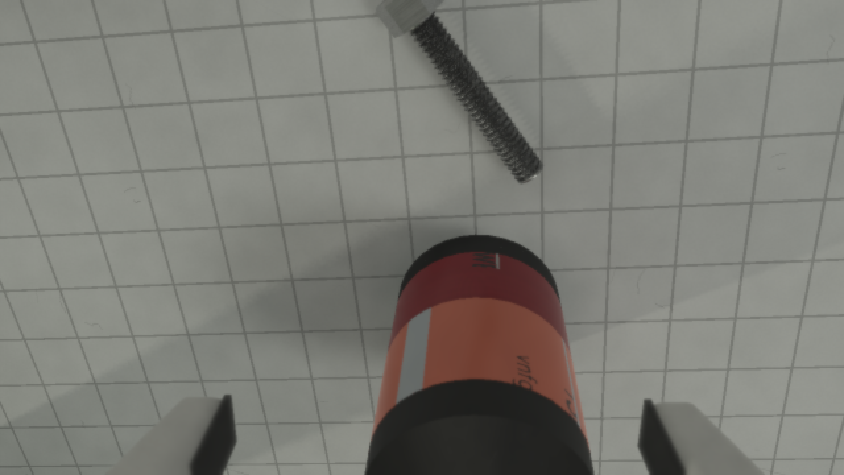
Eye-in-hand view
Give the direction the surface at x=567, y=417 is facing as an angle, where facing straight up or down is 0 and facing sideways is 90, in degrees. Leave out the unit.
90
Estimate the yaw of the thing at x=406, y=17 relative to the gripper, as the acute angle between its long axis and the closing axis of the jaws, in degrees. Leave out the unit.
53
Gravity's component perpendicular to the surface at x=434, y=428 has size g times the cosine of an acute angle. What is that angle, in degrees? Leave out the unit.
56
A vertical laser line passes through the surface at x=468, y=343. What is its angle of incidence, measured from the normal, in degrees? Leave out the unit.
90
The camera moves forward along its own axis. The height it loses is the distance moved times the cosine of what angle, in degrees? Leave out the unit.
28
